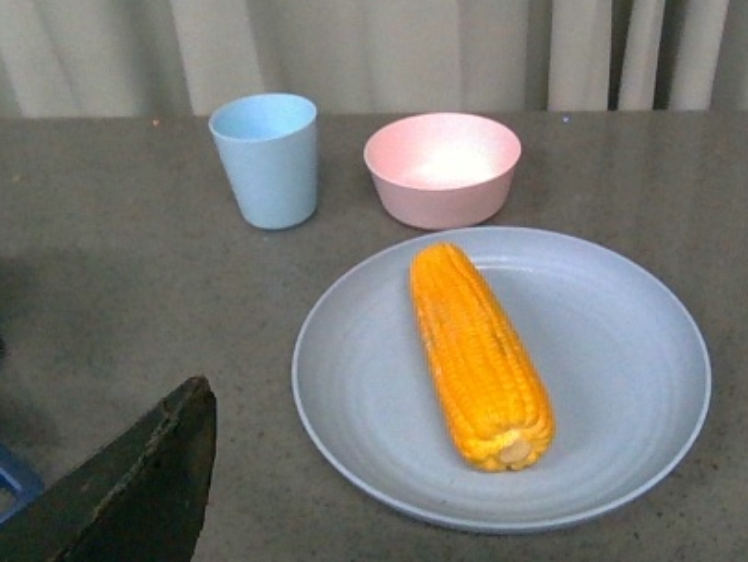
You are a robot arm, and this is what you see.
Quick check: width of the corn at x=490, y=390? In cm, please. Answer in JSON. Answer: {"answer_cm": 5.0}
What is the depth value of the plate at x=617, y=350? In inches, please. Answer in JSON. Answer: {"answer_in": 17.2}
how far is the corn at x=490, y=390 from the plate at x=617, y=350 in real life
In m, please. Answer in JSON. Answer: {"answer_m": 0.116}
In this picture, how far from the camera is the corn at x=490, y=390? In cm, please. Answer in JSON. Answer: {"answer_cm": 35.4}
